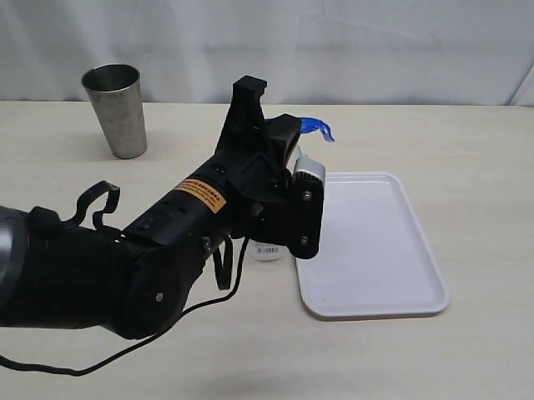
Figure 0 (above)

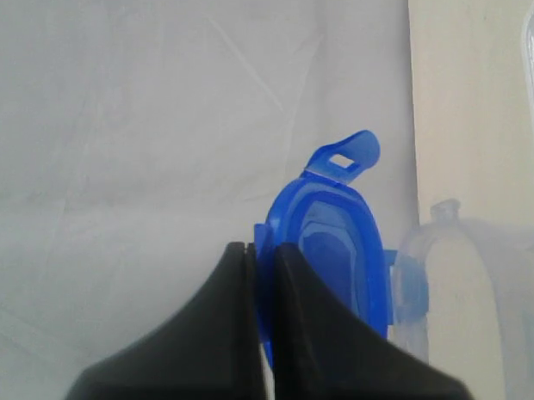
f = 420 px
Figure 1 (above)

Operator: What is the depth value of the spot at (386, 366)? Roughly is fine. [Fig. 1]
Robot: 6 centimetres
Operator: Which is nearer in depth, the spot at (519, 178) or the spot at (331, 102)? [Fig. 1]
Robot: The spot at (519, 178)
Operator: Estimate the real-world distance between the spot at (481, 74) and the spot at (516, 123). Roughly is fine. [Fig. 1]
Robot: 8 centimetres
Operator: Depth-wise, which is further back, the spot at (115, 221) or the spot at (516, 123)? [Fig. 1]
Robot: The spot at (115, 221)
